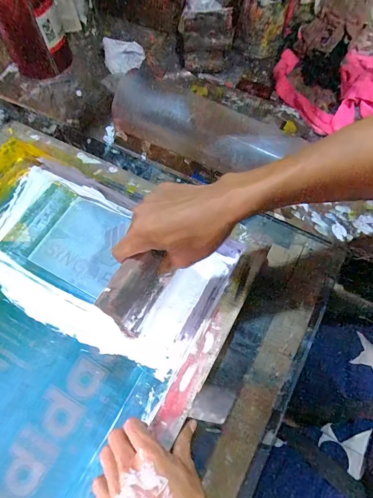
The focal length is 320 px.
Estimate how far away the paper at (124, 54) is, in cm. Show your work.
Edges: (104, 56), (145, 56)
Real span ≈ 7.2 cm
Apparent span = 145 - 104 = 41 px
Depth = focal length · real span / apparent span = 320 · 7.2 / 41 = 56.2 cm
